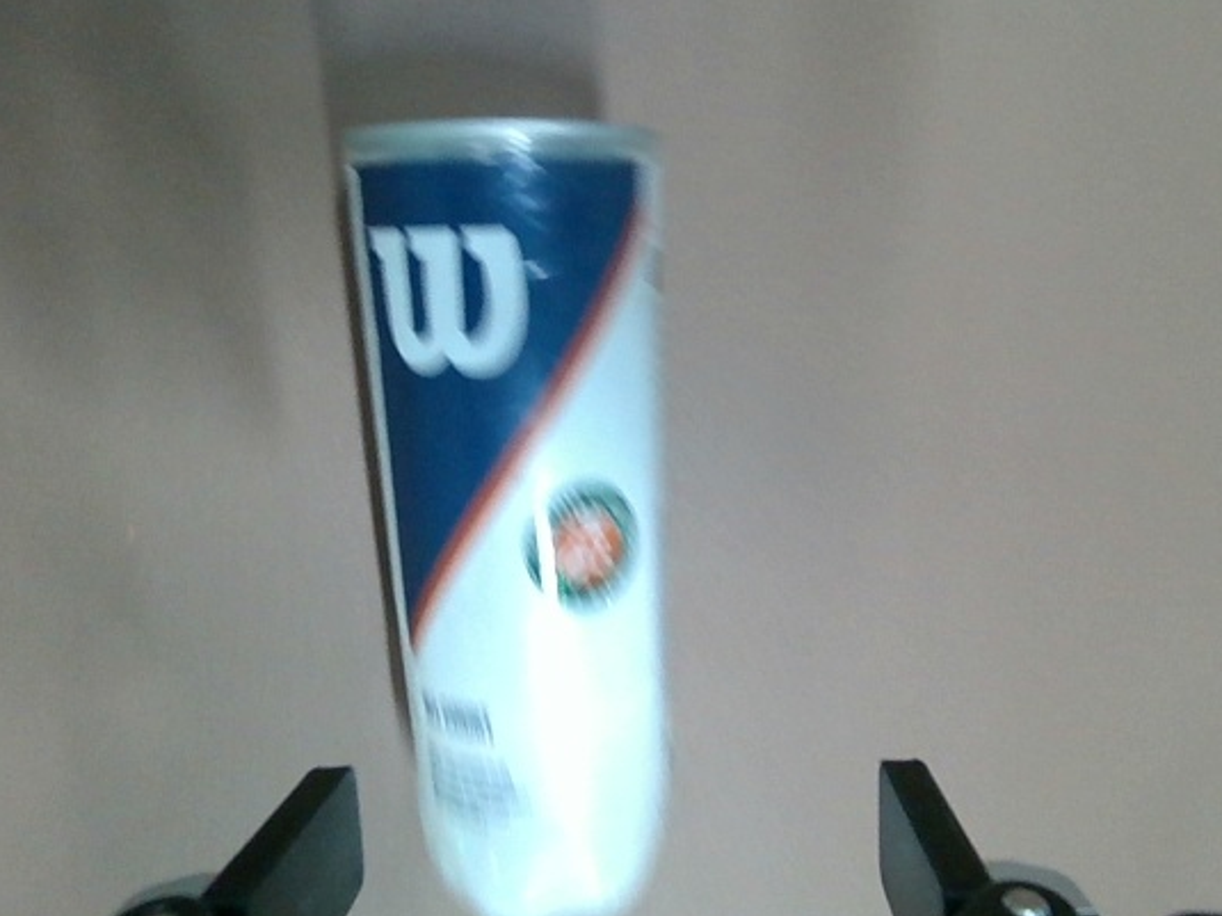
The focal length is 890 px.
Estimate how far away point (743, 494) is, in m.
0.287
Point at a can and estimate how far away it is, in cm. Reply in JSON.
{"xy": [503, 234], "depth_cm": 19.0}
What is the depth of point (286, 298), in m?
0.246
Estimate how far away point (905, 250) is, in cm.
27.8
